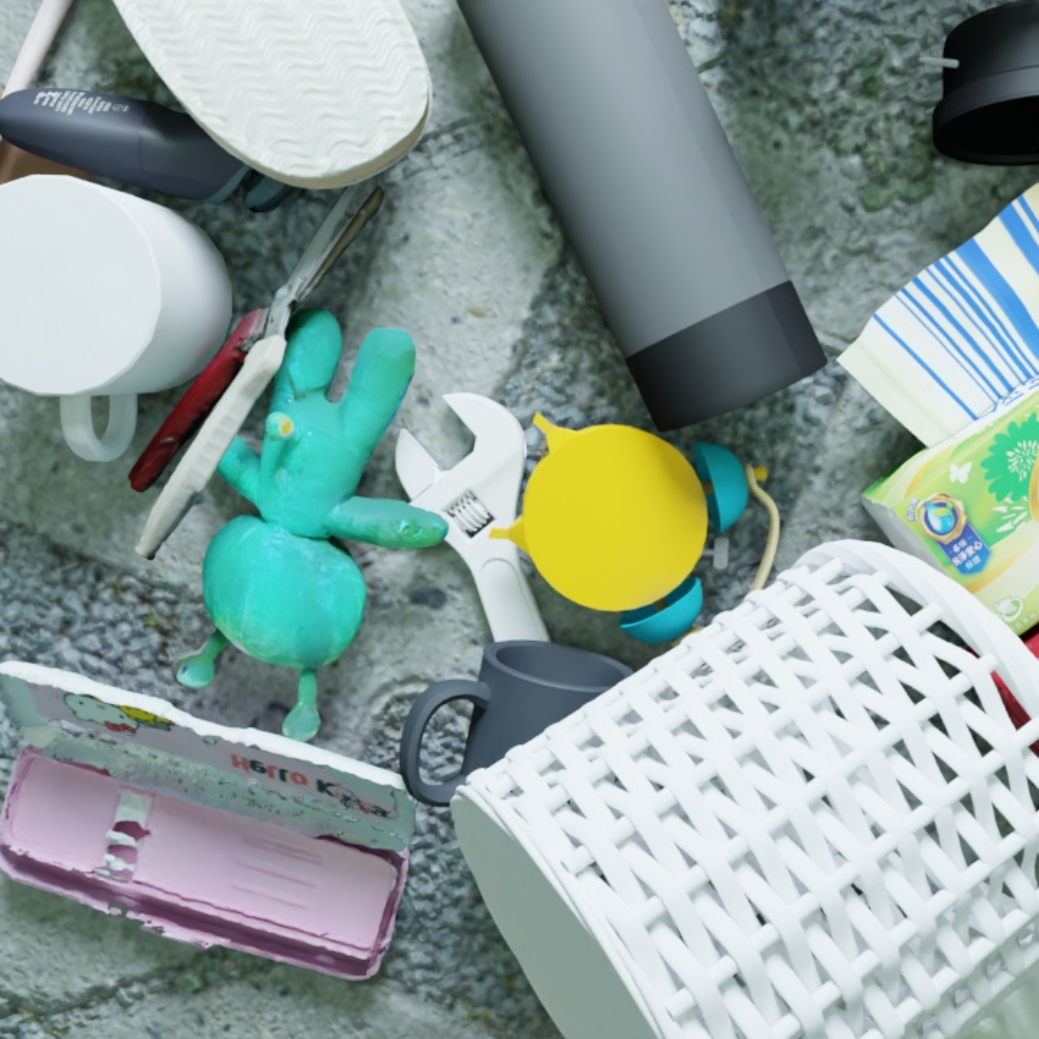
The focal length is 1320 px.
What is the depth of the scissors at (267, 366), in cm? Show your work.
Edge pixels: (359, 186), (136, 545)
Actual size across the view ~ 19.2 cm
Apparent size = sqrt((359 - 136)**2 + (545 - 186)**2) = 423 px
Depth = focal length * actual size / apparent size = 1320 * 19.2 / 423 = 59.9 cm
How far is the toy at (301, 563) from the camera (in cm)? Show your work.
Edge pixels: (391, 328), (200, 689)
Actual size across the view ~ 18.8 cm
Apparent size = sqrt((391 - 200)**2 + (689 - 328)**2) = 408 px
Depth = focal length * actual size / apparent size = 1320 * 18.8 / 408 = 60.8 cm
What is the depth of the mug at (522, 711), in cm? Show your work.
Edge pixels: (409, 793), (603, 655)
Actual size across the view ~ 10.7 cm
Apparent size = sqrt((603 - 409)**2 + (793 - 655)**2) = 238 px
Depth = focal length * actual size / apparent size = 1320 * 10.7 / 238 = 59.3 cm
